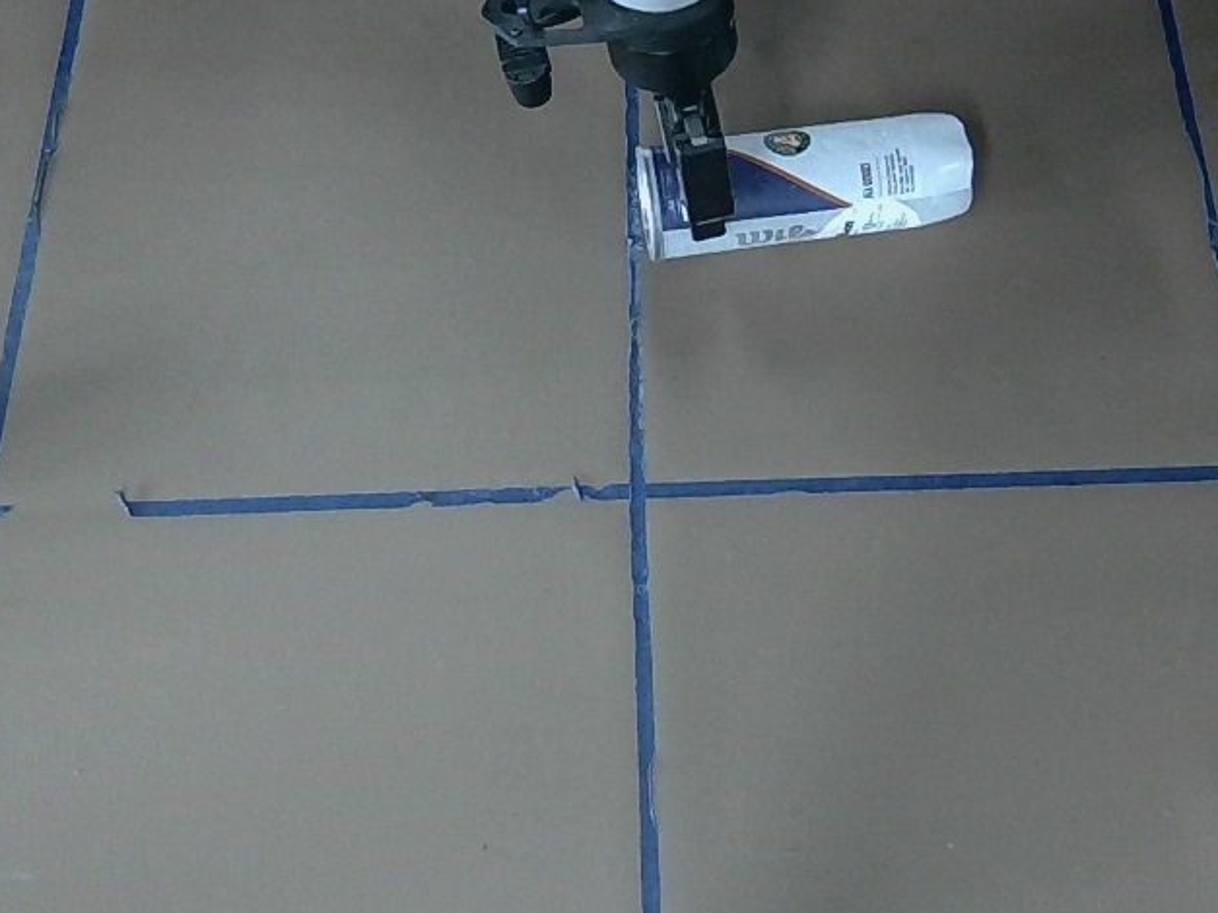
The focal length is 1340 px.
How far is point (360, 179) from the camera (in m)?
0.917
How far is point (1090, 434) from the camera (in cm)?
85.9
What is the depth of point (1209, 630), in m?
0.814
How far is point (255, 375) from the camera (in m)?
0.850
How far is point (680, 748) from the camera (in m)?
0.774
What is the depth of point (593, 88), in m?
0.956
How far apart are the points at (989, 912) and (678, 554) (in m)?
0.266
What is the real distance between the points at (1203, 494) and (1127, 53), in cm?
33.8
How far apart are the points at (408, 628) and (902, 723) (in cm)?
29.5
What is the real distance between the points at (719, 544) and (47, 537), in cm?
40.4
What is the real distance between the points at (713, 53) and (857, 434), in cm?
26.2
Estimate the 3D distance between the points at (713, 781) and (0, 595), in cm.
43.2
